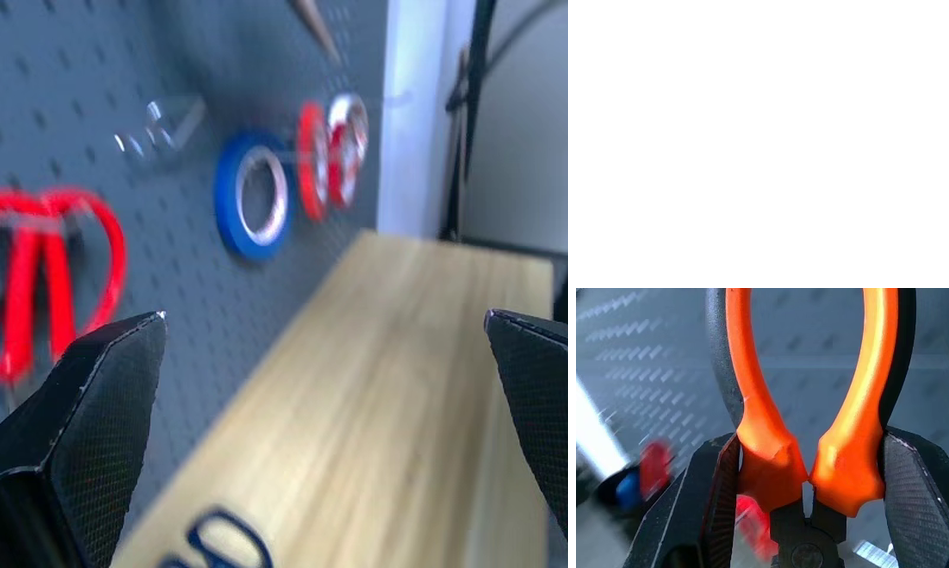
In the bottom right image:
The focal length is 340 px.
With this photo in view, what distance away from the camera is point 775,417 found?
0.291 ft

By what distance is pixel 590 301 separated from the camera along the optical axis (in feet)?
1.118

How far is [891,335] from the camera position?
8.0 cm

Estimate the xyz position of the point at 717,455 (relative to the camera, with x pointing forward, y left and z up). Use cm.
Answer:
(7.9, 1.0, -0.6)

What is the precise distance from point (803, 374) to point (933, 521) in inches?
5.85

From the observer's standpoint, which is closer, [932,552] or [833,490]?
[932,552]

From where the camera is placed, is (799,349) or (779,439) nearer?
(779,439)

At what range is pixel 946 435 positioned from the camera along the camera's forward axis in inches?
6.52

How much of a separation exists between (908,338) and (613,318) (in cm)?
32.0

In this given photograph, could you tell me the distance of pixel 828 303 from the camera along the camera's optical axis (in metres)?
0.167

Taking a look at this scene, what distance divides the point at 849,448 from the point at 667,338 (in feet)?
0.795

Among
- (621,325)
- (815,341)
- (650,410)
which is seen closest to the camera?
(815,341)

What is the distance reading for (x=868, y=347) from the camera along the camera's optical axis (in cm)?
8.3

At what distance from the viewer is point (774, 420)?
0.289 feet

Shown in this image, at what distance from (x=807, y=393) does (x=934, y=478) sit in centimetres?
14.7

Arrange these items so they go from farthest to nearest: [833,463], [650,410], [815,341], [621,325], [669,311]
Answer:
1. [650,410]
2. [621,325]
3. [669,311]
4. [815,341]
5. [833,463]

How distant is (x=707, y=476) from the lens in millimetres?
73

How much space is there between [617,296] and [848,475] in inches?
11.55

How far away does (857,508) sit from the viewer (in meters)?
0.090

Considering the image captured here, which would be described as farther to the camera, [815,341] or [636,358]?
[636,358]

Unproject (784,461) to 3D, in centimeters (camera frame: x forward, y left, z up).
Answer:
(8.8, -0.6, -0.8)

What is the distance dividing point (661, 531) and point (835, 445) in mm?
45

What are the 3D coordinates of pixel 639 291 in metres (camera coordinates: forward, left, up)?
(0.274, 0.100, 0.111)
